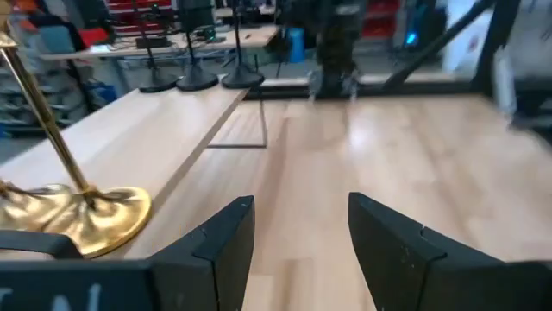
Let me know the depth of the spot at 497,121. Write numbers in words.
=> Five hundred sixty millimetres.
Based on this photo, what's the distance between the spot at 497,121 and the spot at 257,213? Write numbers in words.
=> Five hundred twenty-four millimetres.
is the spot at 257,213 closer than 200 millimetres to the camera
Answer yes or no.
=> No.
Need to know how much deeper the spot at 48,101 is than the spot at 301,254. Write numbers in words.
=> One thousand nine hundred ninety-six millimetres.
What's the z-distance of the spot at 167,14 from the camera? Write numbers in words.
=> Two thousand five hundred forty-five millimetres.
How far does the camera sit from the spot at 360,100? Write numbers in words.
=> Seven hundred eight millimetres.
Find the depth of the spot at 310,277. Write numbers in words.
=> Three hundred one millimetres.
